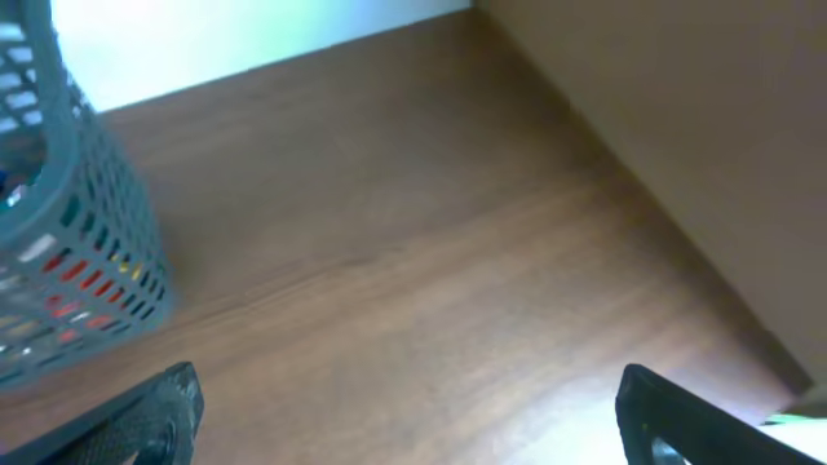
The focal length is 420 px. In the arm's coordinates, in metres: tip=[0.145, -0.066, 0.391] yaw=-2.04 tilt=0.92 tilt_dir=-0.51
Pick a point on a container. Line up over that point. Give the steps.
Container: pixel (79, 258)
Spot straight below the gripper: (392, 440)
Error right in the image ≈ -0.250 m
Error up in the image ≈ 0.119 m
Image right, in the arm's axes = (cos(yaw), sin(yaw)) = (cos(-2.04), sin(-2.04)) = (-0.452, -0.892)
Image up, in the arm's axes = (-sin(yaw), cos(yaw)) = (0.892, -0.452)
Move = error right * image right + error up * image up = -0.250 * (-0.452, -0.892) + 0.119 * (0.892, -0.452) = (0.219, 0.169) m
Target = tip + move = (0.145, -0.066) + (0.219, 0.169) = (0.364, 0.103) m
Distance to move = sqrt(0.219^2 + 0.169^2) = 0.277 m
Lined up before the move (within 0.02 m)? 0.277 >= 0.02, so no
